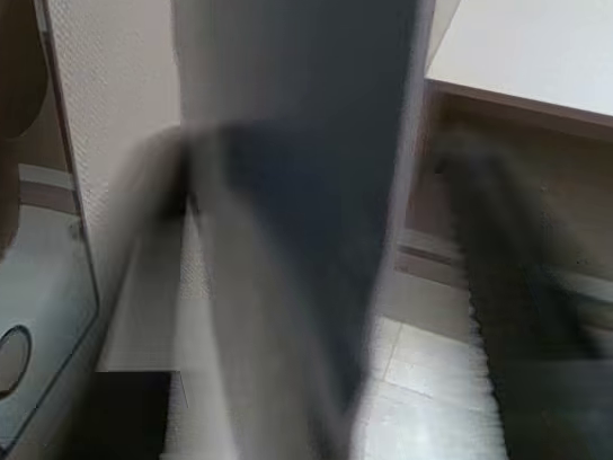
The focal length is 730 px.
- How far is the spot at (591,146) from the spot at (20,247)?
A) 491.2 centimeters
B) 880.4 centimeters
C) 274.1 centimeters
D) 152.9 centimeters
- D
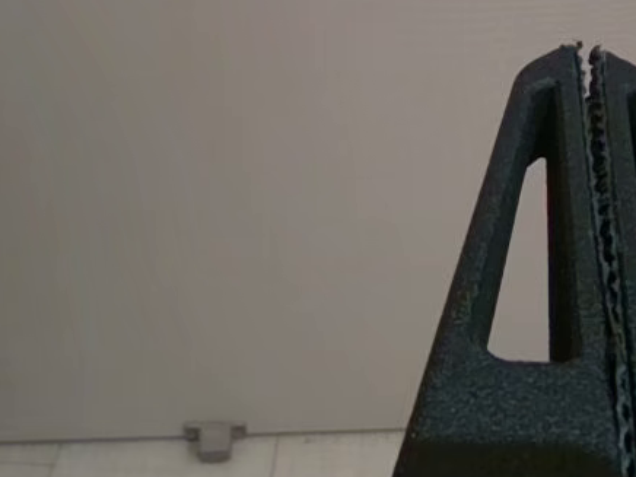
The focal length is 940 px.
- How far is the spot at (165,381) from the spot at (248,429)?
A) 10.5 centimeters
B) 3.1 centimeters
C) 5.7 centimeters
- A
